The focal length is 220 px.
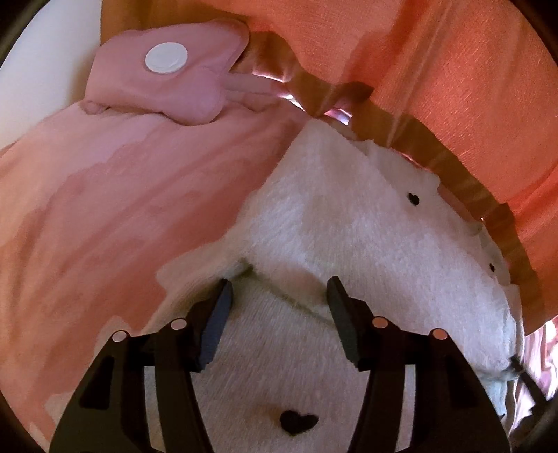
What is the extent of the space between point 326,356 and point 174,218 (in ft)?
0.407

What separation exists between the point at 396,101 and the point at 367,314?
0.801 ft

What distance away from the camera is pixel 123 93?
0.546 ft

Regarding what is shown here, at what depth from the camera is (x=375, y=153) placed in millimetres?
226

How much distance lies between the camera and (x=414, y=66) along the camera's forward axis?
15.2 cm

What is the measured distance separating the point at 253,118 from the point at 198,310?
216 mm

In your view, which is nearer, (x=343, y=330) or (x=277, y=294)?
(x=343, y=330)

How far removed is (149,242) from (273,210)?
0.079 meters

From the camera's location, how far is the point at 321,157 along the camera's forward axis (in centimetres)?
17.1

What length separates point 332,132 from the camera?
0.199 meters

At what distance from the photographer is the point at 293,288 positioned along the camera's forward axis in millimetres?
115

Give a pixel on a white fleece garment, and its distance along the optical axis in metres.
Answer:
(349, 237), 0.140 metres

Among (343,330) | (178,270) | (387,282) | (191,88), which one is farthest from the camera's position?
(191,88)

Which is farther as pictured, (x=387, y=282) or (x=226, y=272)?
(x=387, y=282)

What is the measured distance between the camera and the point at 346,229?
14.3 centimetres

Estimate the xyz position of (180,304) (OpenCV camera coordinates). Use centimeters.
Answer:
(-4.9, 3.9, 9.5)

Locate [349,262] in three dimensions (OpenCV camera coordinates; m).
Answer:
(0.045, 0.023, 0.133)

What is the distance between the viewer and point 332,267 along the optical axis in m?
0.128
